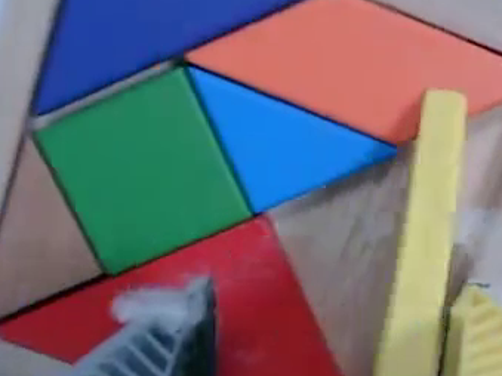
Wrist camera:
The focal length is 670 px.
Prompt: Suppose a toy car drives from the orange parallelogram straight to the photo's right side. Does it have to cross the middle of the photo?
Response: no

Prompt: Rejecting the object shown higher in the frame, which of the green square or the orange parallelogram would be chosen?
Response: the green square

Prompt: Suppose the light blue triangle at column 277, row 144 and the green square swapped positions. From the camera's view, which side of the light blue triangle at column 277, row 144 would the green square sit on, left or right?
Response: right

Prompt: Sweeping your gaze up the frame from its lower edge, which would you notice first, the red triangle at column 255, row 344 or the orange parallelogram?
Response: the red triangle

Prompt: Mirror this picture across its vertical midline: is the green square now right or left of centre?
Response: right

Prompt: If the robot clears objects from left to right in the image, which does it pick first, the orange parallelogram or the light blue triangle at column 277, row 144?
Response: the light blue triangle

